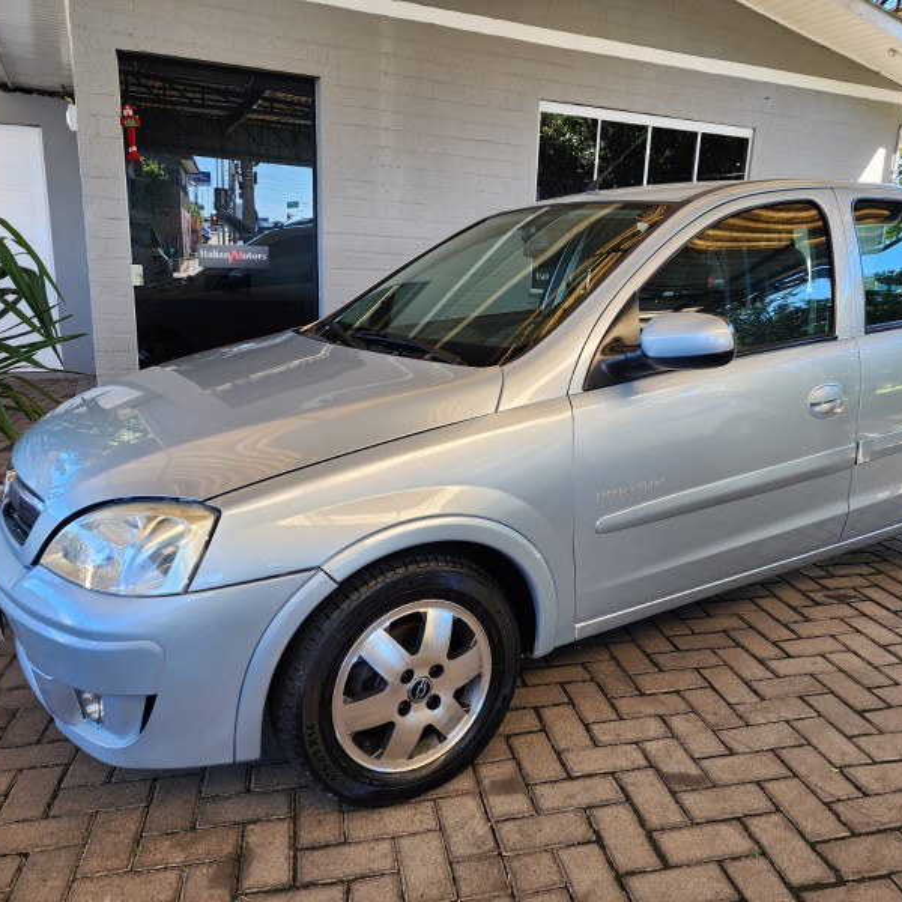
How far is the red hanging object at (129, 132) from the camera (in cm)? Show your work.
Edge pixels: (130, 103), (131, 162)
True size ≈ 40.0 cm
Apparent size = √((131 - 130)² + (162 - 103)²) = 59 px
Focal length ≈ 800 px
Depth = focal length · true size / apparent size = 800 · 40.0 / 59 = 542.4 cm
